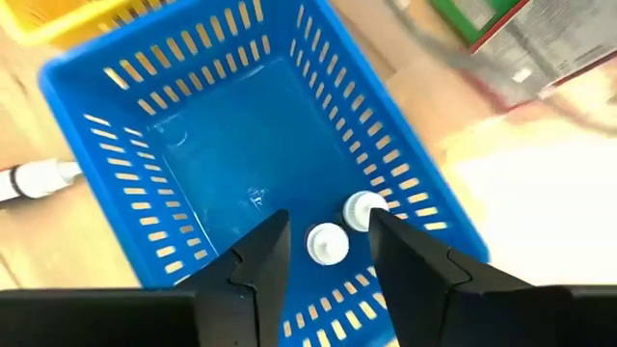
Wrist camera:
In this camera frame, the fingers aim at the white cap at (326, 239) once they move down.
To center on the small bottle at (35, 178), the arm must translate left.
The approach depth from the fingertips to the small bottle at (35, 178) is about 4 cm.
